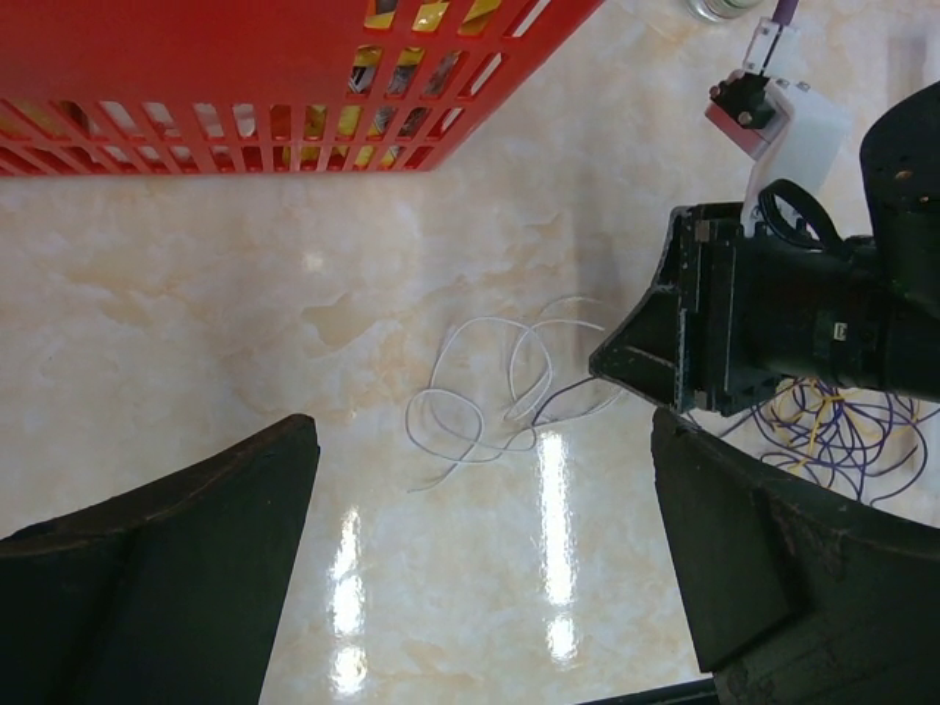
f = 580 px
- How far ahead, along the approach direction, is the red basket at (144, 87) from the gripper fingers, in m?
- 0.124 m or so.
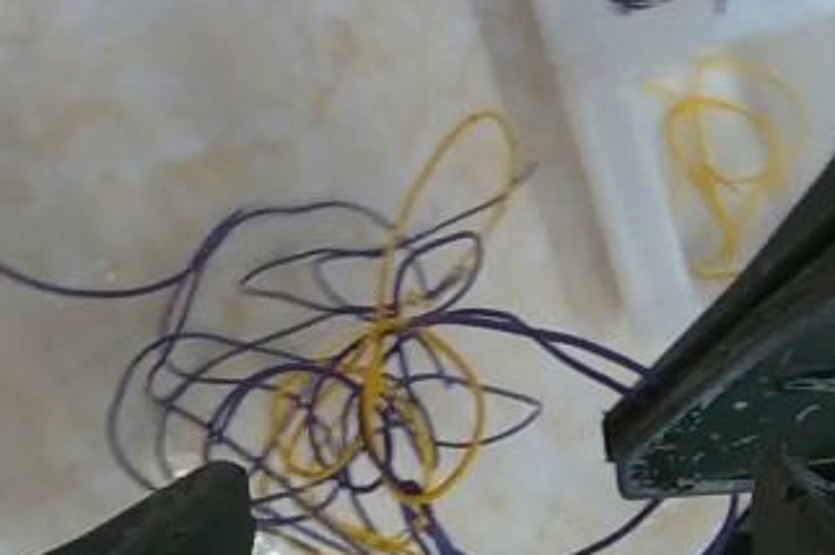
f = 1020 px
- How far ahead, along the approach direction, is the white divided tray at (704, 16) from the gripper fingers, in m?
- 0.276 m or so.
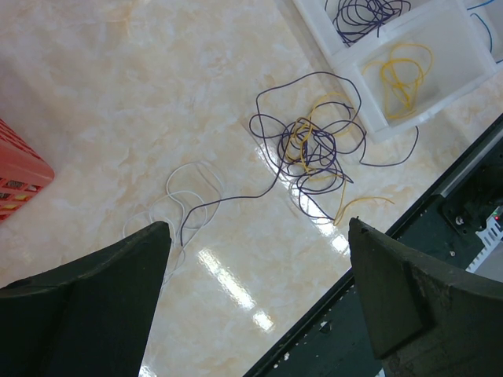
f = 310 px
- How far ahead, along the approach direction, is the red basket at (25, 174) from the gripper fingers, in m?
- 0.099 m or so.
